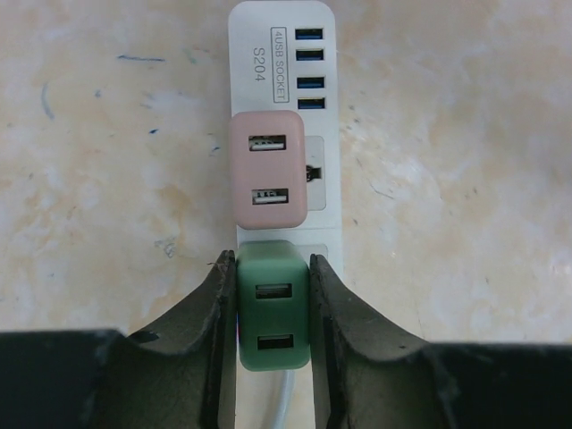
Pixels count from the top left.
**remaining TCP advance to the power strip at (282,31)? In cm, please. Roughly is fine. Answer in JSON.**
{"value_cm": 9}

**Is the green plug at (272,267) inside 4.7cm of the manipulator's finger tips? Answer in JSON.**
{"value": true}

